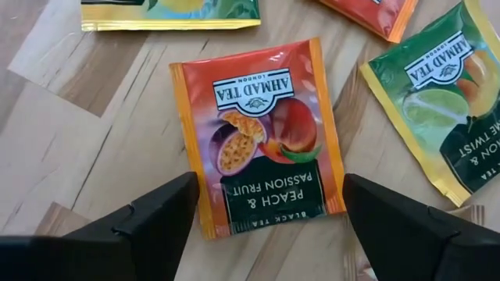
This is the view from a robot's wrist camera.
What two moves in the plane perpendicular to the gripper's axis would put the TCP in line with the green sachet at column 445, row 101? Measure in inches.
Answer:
3.0 inches to the right, 1.4 inches up
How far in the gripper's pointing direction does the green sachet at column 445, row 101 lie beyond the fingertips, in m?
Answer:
0.015 metres
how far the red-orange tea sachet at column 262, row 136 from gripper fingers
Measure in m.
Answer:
0.022 metres
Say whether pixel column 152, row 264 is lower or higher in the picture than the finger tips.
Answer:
lower
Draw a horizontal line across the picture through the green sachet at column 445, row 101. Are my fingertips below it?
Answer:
yes
